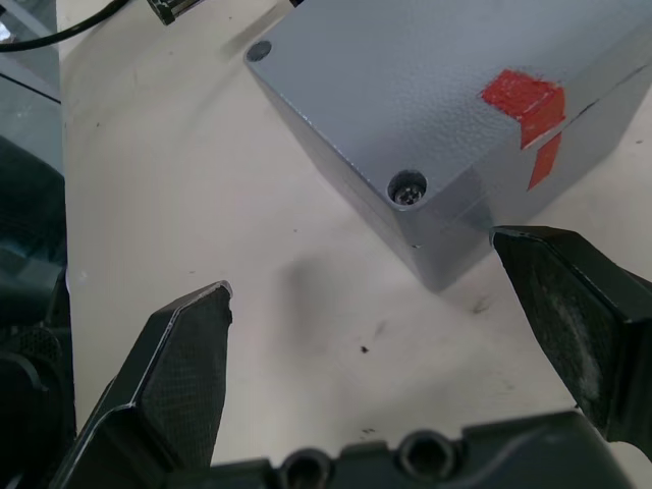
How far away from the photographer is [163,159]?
0.194 meters

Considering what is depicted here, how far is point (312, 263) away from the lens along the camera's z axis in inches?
5.59

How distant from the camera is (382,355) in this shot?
0.399 feet

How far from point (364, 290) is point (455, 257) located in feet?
0.123

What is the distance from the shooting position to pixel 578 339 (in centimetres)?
7.2

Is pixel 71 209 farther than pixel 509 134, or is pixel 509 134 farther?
pixel 71 209

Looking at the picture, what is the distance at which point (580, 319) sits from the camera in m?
0.069

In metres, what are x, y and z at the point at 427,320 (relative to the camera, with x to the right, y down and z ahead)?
(0.031, 0.024, 0.122)

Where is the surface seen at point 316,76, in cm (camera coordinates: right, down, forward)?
(-0.2, -3.4, 8.3)

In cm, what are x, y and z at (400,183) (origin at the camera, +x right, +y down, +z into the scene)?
(1.5, -1.1, 8.0)

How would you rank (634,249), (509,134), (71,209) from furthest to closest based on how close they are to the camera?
1. (71,209)
2. (634,249)
3. (509,134)

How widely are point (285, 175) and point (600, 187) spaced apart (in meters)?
0.108

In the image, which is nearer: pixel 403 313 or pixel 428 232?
pixel 428 232

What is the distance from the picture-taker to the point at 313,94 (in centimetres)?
9.8

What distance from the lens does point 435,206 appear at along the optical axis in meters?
0.080

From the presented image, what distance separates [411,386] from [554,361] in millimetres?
43

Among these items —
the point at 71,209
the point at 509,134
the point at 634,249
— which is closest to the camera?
the point at 509,134

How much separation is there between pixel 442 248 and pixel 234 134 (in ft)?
0.404

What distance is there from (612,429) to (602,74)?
6.8cm

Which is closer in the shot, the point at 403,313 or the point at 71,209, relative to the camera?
the point at 403,313

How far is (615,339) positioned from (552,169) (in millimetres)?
56

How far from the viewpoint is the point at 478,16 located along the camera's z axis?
91 mm

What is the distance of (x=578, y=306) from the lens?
0.069 m
